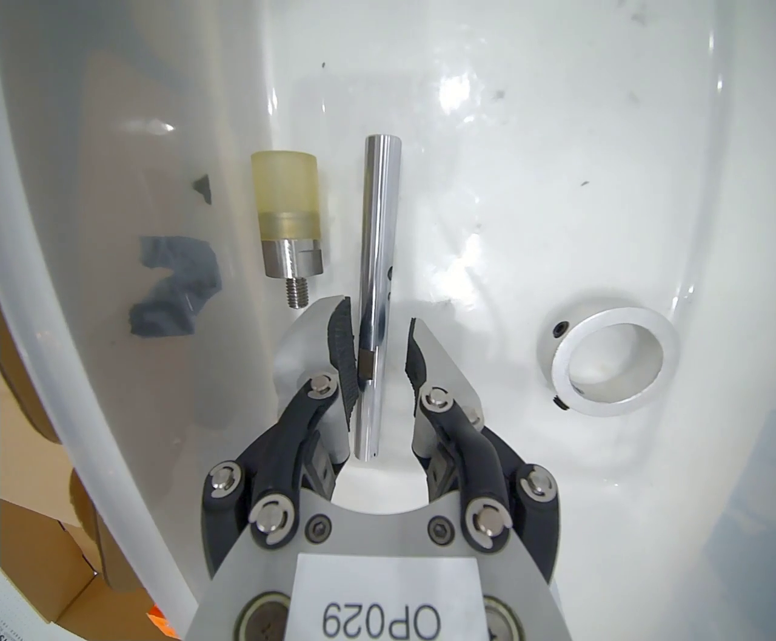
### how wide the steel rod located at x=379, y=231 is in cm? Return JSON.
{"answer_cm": 1.3}

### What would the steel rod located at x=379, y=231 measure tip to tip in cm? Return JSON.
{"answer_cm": 15.3}

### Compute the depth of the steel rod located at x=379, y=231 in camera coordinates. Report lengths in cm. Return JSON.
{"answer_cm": 11.8}

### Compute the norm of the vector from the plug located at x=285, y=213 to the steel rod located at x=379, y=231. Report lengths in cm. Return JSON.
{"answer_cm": 3.7}

